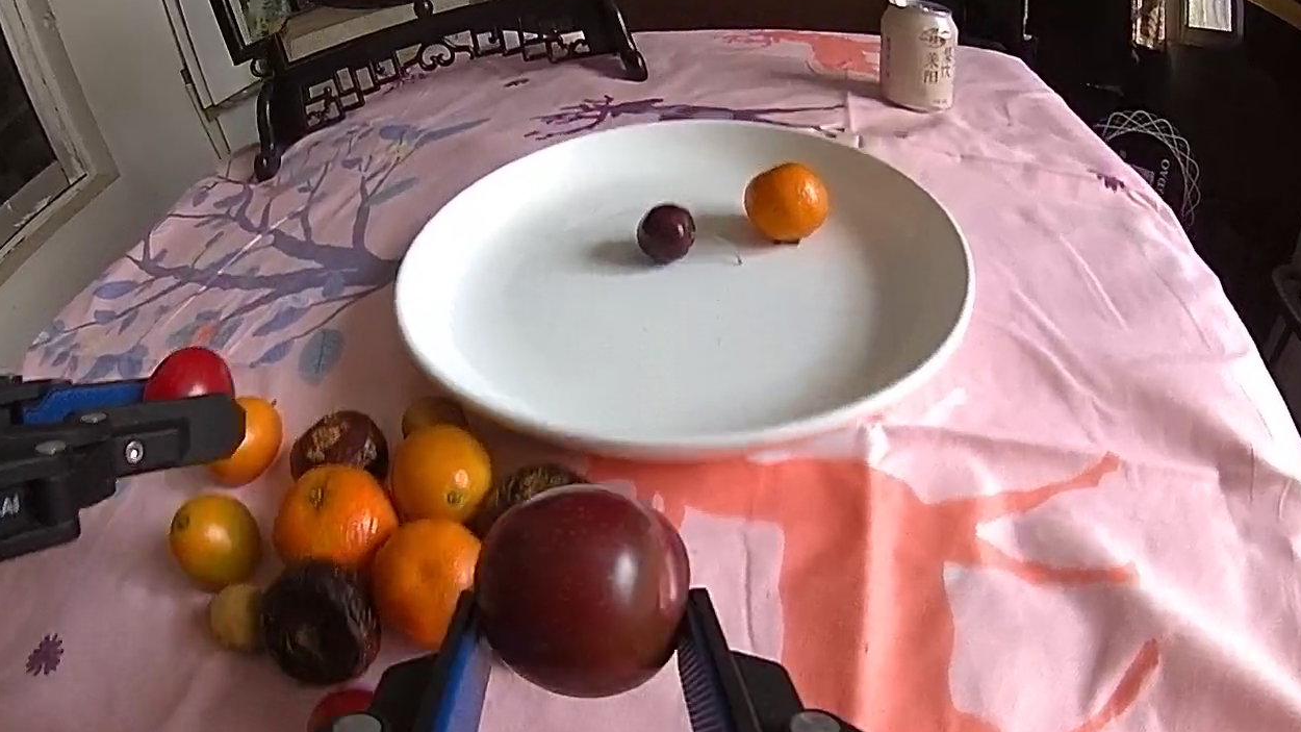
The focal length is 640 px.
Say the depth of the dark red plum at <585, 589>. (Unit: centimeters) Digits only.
9.8
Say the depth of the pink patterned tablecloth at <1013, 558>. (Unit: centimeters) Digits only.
17.2
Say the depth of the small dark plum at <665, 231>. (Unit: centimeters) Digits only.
27.7
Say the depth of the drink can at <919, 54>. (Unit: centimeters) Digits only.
37.7
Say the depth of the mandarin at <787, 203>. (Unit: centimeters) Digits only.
26.7
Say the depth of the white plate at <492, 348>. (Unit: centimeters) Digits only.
26.8
